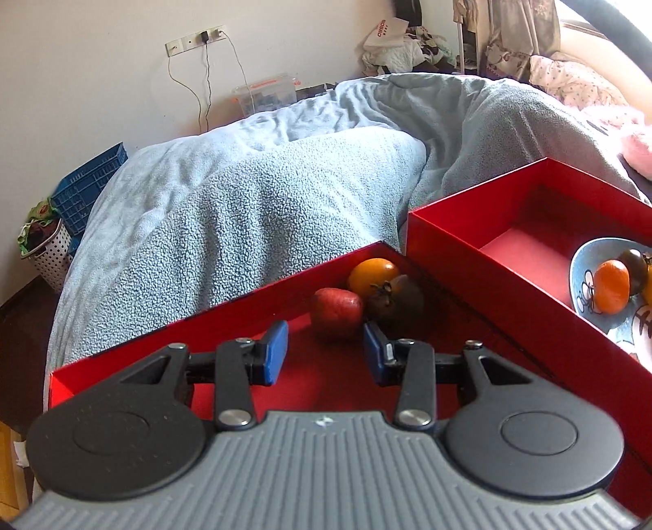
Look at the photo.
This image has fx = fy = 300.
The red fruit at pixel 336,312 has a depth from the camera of 0.15 meters.
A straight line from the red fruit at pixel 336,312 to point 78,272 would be 0.52 meters long.
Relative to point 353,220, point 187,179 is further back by 0.27 meters.
